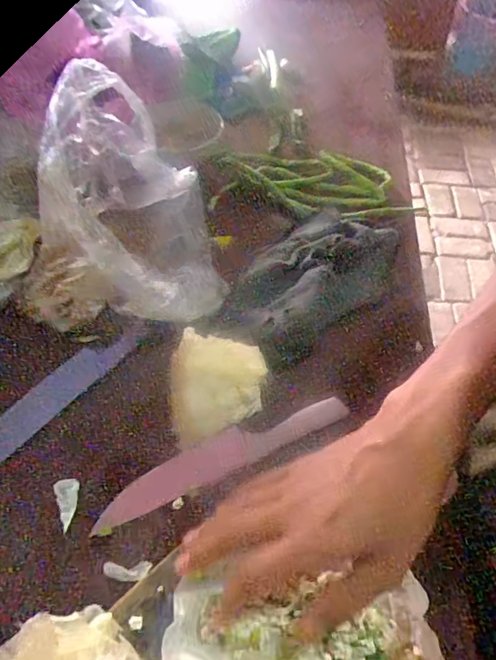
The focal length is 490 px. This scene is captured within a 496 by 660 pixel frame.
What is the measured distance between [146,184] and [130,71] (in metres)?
0.318

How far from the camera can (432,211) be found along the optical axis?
6.613 feet

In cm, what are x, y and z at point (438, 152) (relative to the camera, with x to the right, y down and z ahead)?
(82.6, -77.4, 214.3)

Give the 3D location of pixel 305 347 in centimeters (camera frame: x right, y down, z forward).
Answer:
(5.4, 1.7, 46.9)

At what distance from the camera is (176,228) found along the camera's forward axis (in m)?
0.518

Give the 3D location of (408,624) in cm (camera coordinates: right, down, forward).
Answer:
(10.5, 19.4, 32.4)

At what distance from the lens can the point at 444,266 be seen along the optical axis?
5.819ft

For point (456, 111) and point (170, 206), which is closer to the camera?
point (170, 206)

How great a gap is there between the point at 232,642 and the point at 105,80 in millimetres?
480

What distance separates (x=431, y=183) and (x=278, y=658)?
214.4 centimetres

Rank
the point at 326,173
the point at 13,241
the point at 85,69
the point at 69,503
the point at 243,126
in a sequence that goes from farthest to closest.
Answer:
1. the point at 243,126
2. the point at 326,173
3. the point at 13,241
4. the point at 85,69
5. the point at 69,503

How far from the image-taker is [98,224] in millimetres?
464

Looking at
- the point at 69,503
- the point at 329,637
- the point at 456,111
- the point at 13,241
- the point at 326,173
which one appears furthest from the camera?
the point at 456,111

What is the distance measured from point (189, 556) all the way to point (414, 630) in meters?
0.156

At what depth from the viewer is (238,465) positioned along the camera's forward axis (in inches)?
16.08

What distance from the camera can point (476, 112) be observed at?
206.3cm

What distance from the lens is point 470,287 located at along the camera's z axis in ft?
5.682

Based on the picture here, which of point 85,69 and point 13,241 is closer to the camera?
point 85,69

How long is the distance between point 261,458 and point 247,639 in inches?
5.21

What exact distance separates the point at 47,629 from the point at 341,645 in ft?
0.599

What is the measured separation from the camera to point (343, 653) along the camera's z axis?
12.31 inches

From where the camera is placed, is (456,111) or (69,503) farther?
(456,111)

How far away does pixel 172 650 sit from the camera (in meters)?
0.308
